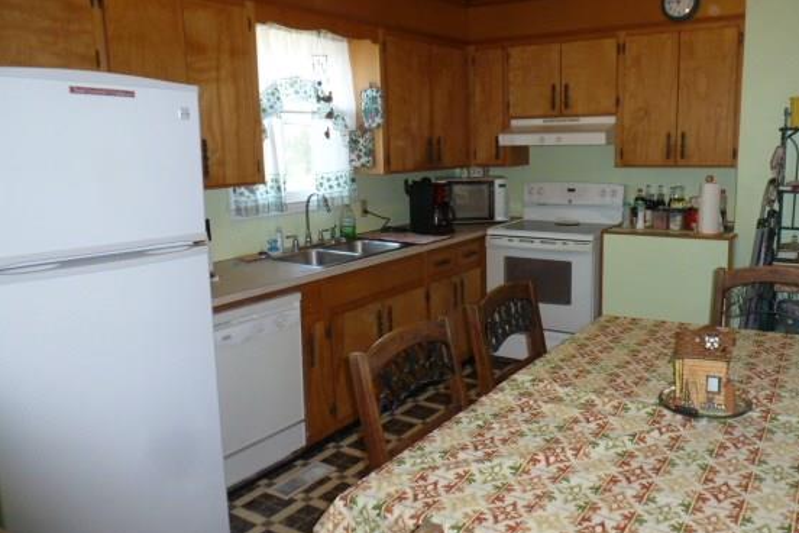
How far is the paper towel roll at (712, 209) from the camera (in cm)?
378.9
